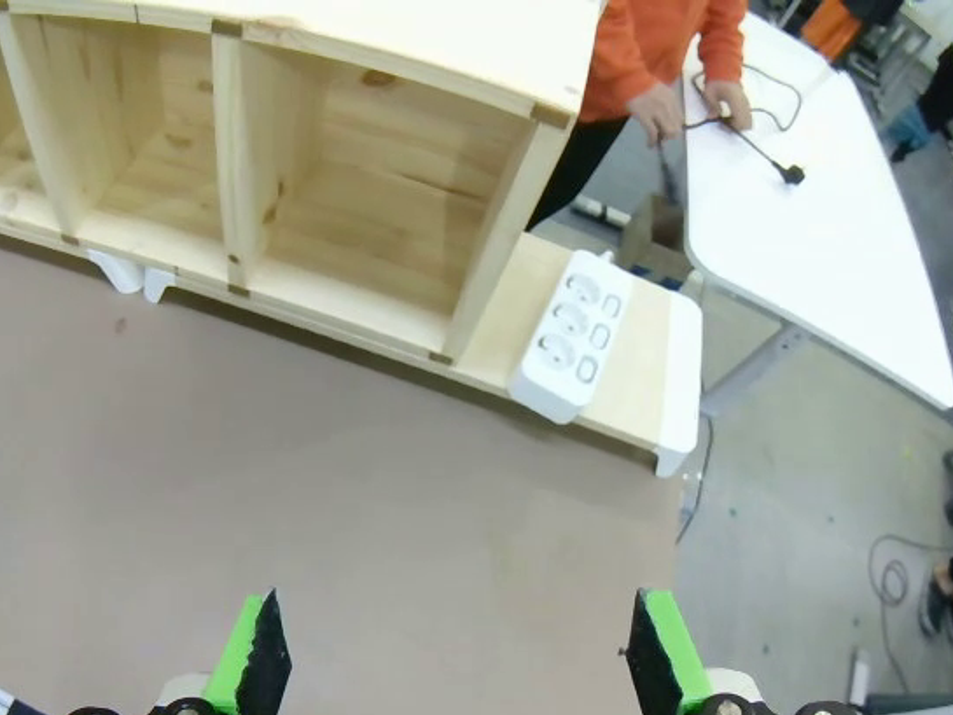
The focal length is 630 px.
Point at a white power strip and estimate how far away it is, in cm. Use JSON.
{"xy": [555, 380], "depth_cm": 53.1}
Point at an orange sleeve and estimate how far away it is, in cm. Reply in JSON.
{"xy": [721, 39], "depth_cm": 92.0}
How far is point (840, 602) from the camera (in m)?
1.706
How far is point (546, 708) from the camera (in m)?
0.509
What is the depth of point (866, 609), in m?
1.721
